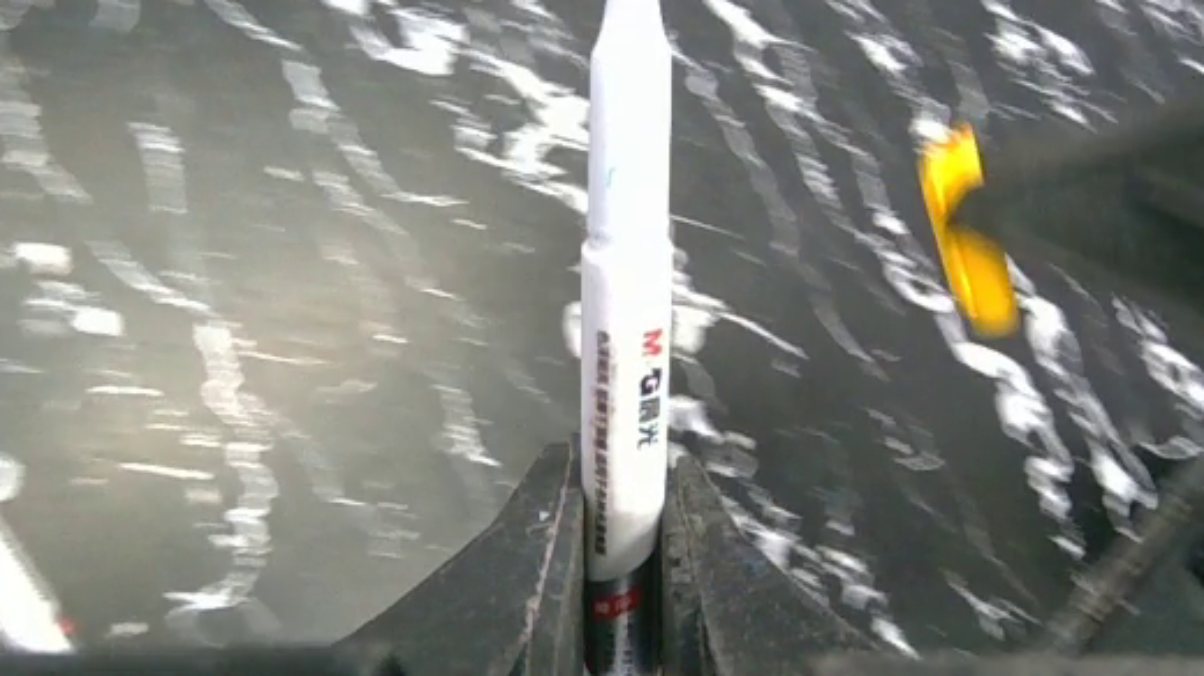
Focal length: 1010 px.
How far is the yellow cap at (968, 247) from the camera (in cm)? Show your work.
Actual size ≈ 4.7 cm
Edge pixels: (942, 137), (990, 335)
Size in pixels = √((990 − 942)² + (335 − 137)²) = 204 px
Distance = focal length × actual size ÷ size in pixels = 1010 × 4.7 ÷ 204 = 23.3 cm
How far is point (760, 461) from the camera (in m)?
0.356
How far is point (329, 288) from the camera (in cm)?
29.9
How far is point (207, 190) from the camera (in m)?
0.289
